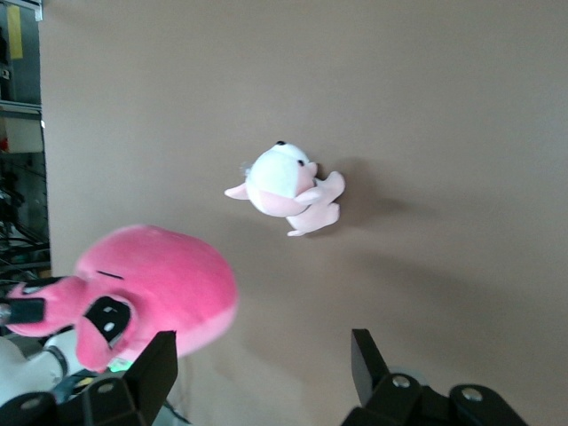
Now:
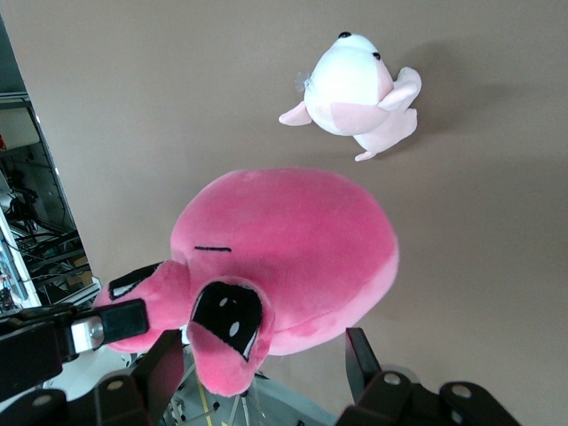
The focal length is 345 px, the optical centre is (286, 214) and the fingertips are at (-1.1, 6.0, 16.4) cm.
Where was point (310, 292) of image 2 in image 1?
[167, 318]
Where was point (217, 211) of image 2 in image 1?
[121, 251]
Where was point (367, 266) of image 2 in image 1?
[210, 311]
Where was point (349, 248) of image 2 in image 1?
[201, 297]
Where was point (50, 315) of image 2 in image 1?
out of view
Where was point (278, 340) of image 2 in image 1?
[137, 346]
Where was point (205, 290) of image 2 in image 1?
[97, 300]
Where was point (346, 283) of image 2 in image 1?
[192, 318]
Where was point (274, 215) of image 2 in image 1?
[159, 263]
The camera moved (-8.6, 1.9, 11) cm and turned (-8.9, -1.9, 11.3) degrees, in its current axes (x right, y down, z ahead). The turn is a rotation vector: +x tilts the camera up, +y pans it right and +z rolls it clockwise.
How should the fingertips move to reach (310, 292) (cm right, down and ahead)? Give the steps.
In image 1: (167, 318)
Lens distortion: small
Without the rotation = (167, 318) rotated by (8.9, 1.9, -11.3) degrees = (200, 280)
Parallax in x = 200 - 310 = -110 px
Pixels from centre = 200 - 286 = -86 px
Depth = (focal length * move right - pixels from centre * move ahead) / parallax = (345 * (-8.6) - (-86) * 11) / (-110) = (-2967 - (-946)) / (-110) = -2021 / (-110) = 18.4 cm
Right of the camera = (x - centre x) * depth / focal length = (310 - 286) * 18.4 / 345 = 1.3 cm
Down from the camera = (y - centre y) * depth / focal length = (292 - 214) * 18.4 / 345 = 4.2 cm
Offset = (right, down, depth) - fingertips = (1.3, 4.2, 18.4) - (-1.1, 6.0, 16.4) = (2.4, -1.8, 2.0) cm
Is that point where the fingertips would close? no
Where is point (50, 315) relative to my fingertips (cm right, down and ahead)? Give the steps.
In image 1: out of view, so can't triangulate
Depth ≈ 21.3 cm
Right of the camera ≈ -14.8 cm
Down from the camera ≈ 6.3 cm
Offset = (right, down, depth) - fingertips = (-14.8, 6.3, 21.3) - (-1.1, 6.0, 16.4) = (-13.7, 0.3, 4.9) cm
Is that point where the fingertips would close? no
